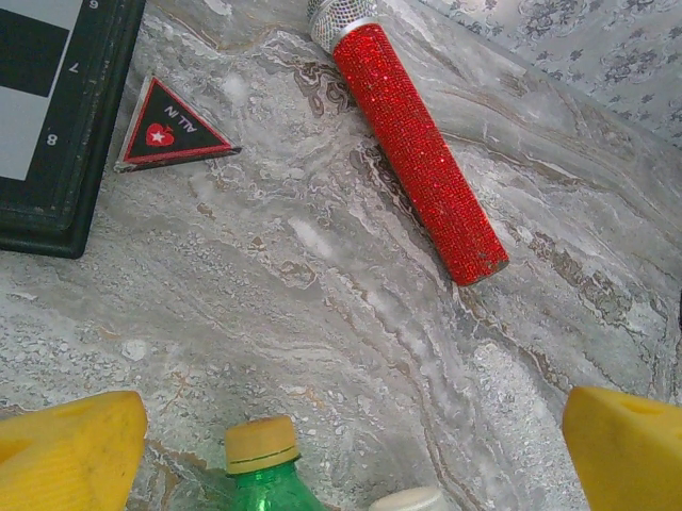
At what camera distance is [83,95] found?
0.185 metres

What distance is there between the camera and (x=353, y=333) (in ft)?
0.822

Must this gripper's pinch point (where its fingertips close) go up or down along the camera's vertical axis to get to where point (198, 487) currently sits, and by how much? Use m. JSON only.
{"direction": "down", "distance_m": 0.073}

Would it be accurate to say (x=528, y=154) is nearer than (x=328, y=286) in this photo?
No

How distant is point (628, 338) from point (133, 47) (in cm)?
43.0

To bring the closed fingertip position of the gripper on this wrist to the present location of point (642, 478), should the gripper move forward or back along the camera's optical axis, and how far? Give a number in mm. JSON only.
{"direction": "back", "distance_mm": 23}

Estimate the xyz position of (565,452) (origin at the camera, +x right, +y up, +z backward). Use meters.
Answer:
(0.153, -0.137, -0.289)

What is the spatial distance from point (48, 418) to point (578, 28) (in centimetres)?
51.6

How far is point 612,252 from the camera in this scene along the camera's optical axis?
38.3 centimetres

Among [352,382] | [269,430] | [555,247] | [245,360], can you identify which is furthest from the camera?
[555,247]

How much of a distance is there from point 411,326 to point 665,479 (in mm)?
205

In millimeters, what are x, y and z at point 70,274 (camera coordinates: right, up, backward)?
(-132, -9, -199)

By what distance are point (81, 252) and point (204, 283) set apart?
0.194ft

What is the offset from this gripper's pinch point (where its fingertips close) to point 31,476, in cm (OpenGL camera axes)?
(-4.9, 0.2, 3.1)

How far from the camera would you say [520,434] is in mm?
278

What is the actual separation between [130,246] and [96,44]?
0.321 feet

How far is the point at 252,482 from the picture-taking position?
0.554 feet

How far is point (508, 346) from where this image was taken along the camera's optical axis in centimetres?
29.7

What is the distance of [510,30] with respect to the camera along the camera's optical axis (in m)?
0.427

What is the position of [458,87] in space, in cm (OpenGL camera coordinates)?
(9.9, 14.8, -36.6)

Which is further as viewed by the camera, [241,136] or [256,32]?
[256,32]

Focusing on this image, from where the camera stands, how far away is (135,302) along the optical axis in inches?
8.15

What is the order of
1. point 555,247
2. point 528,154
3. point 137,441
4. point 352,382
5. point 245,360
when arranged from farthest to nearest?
1. point 528,154
2. point 555,247
3. point 352,382
4. point 245,360
5. point 137,441

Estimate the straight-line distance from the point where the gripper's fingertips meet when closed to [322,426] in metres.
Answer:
0.146

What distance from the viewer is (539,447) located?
0.281 meters

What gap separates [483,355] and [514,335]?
0.034 meters

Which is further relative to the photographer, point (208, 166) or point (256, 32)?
point (256, 32)
